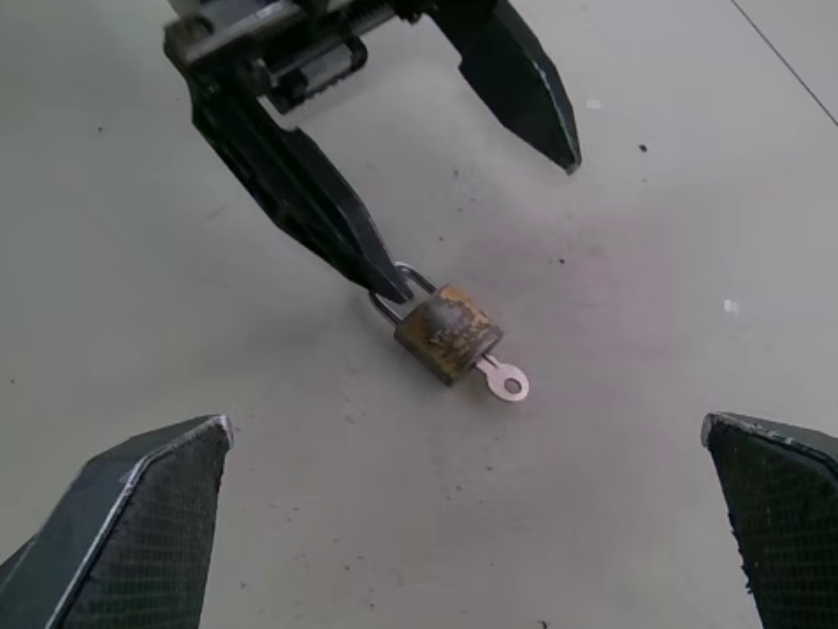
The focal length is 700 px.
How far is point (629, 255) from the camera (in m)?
0.239
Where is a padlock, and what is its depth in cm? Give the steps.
Location: (447, 332)
Opposite edges: (429, 367), (480, 309)
Apparent size = √((480 − 429)² + (367 − 309)²) = 77 px
Physical size ≈ 2.4 cm
Depth = focal length × physical size / apparent size = 700 × 2.4 / 77 = 21.8 cm
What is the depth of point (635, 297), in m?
0.232
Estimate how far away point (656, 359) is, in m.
0.222
